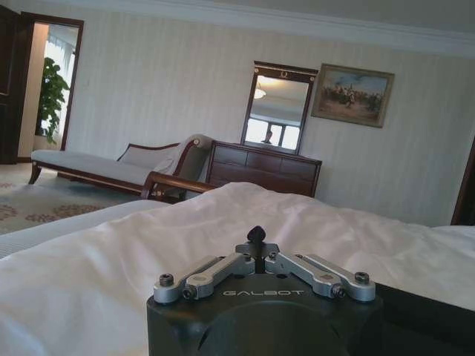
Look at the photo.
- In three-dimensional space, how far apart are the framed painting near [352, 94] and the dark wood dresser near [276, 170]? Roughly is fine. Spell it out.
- One hundred thirty centimetres
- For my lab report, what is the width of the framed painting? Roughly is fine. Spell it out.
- Eighty centimetres
